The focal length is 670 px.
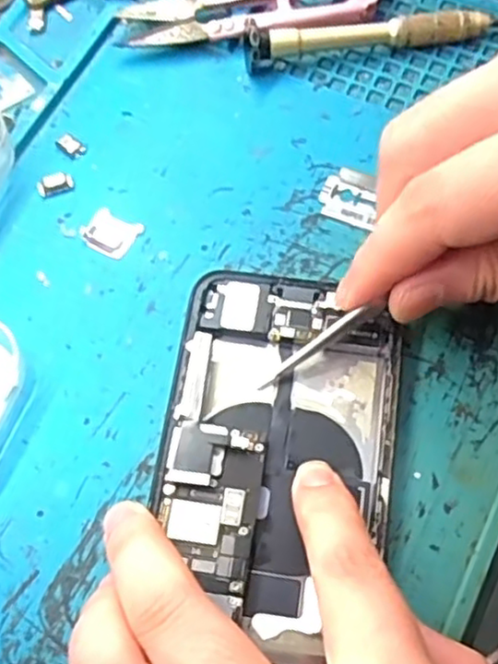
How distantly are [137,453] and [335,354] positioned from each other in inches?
2.85

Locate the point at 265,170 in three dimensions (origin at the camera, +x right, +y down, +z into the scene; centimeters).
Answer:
(0.6, -5.6, 26.4)

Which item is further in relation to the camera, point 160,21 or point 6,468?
point 160,21

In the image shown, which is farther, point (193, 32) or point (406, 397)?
point (193, 32)

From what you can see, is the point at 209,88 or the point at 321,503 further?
the point at 209,88

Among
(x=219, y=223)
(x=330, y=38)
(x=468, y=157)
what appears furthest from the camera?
(x=330, y=38)

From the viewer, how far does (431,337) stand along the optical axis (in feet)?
0.753

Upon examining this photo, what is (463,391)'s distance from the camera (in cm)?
22.0

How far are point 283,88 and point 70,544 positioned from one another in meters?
0.192

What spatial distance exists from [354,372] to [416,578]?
6.9 cm

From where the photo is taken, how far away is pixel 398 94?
285mm

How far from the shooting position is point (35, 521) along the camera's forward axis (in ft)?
0.639

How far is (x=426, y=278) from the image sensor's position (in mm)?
201

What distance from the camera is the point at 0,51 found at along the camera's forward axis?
0.955ft

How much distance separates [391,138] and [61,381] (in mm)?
122

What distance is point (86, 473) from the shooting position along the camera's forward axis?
0.666 feet

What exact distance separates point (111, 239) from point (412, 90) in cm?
12.9

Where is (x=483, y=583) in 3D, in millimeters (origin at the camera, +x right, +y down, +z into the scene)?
(69, 73, 187)

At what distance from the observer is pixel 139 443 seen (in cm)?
20.9

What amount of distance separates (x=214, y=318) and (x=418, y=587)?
4.22 inches

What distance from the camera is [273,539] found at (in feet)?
0.629

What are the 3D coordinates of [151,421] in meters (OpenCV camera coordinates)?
(-0.031, 0.029, 0.213)

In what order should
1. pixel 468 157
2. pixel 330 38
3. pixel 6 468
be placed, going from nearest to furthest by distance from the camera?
pixel 468 157 < pixel 6 468 < pixel 330 38
